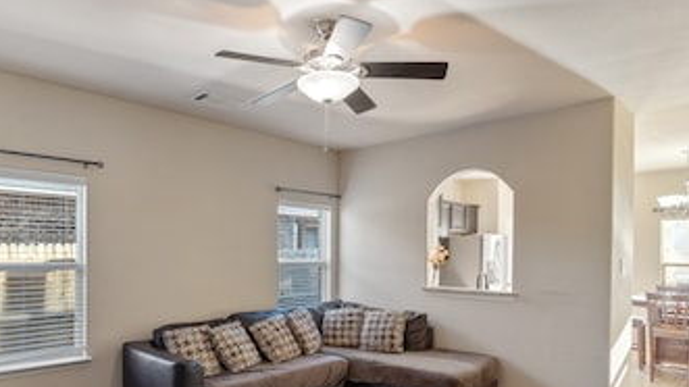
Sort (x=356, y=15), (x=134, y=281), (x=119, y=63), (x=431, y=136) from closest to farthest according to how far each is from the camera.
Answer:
(x=356, y=15), (x=119, y=63), (x=134, y=281), (x=431, y=136)

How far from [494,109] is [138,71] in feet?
9.14

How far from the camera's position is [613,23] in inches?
112

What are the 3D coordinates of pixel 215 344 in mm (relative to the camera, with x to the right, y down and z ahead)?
(-1056, 1225, 3901)

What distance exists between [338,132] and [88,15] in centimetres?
286

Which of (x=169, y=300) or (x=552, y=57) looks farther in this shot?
(x=169, y=300)

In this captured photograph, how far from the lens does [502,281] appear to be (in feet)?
20.1

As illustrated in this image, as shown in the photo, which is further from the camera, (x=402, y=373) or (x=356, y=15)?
(x=402, y=373)

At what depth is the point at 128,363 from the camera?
3626 mm

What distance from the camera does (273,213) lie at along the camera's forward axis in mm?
5117

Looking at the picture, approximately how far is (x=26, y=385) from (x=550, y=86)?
166 inches

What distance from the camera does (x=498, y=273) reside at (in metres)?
6.05

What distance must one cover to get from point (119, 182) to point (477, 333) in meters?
3.39

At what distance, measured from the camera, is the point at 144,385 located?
3410mm

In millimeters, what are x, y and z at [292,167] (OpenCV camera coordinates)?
(-582, -250, 5407)

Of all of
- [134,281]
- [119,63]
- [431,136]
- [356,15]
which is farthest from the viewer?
[431,136]

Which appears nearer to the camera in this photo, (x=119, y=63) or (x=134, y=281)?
(x=119, y=63)

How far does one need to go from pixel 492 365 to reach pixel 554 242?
1151mm

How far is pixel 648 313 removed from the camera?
5634 mm

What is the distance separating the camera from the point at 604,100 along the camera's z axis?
420 cm

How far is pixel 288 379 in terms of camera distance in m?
3.78

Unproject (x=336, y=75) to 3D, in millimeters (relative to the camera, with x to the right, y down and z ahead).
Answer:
(-60, -556, 2567)

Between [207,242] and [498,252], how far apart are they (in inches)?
133
